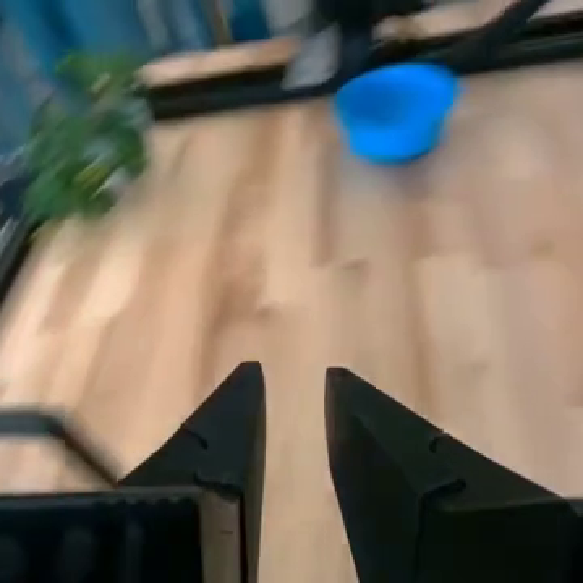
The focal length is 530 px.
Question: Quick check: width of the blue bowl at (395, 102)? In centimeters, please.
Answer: ~11.3 centimeters

